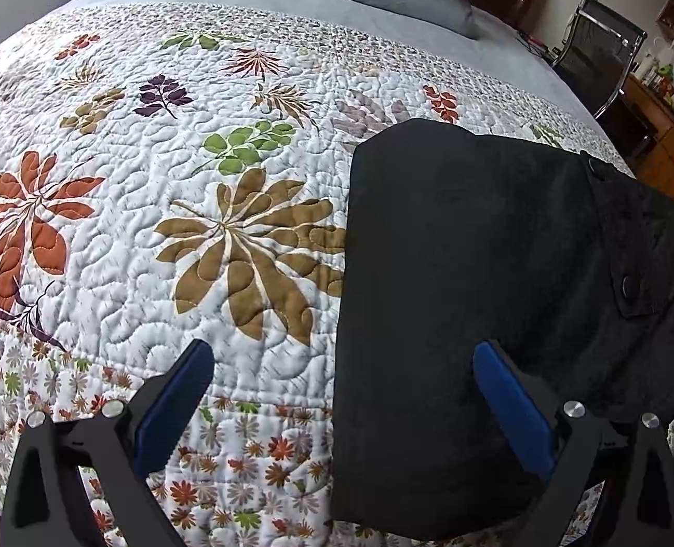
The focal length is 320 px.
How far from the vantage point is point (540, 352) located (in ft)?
0.420

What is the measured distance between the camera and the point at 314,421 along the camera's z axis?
170 mm

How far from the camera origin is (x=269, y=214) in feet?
0.772

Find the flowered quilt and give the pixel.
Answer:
[133, 225]

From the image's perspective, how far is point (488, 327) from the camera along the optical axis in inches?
5.32

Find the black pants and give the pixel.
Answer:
(472, 252)

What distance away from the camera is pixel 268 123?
11.68 inches

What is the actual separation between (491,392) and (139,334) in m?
0.183

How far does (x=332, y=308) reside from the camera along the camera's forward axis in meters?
0.209

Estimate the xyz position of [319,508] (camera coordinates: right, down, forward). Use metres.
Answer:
(-0.011, 0.135, 0.145)

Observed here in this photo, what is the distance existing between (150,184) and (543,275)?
0.279m

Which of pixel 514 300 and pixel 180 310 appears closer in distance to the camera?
pixel 514 300

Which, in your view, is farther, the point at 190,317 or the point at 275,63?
the point at 275,63

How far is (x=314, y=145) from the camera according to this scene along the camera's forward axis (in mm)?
302

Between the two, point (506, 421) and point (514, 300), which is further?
point (514, 300)

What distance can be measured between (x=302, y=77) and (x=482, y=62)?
542 mm

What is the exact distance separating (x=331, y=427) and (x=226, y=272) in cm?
11.7

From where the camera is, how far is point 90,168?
0.672ft

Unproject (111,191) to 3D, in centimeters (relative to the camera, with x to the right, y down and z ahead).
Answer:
(-18.2, -6.3, 20.2)
